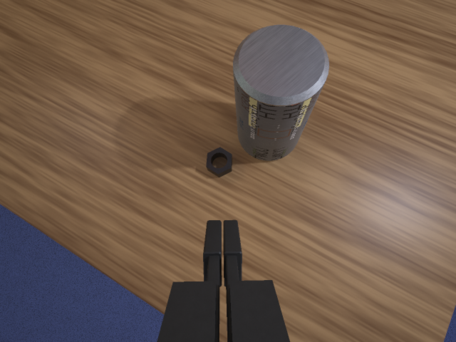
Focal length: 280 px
**How far am I from the nut, measured at the fingertips?**
About 15.2 centimeters.

**Please report the left/right offset of the can from the gripper.**
3.6 centimeters to the right.

**Should the TCP slide left or right to align with the surface at column 417, row 162?**
Right.

**how far r the fingers from the surface at column 39, row 11**
About 42.1 centimeters.

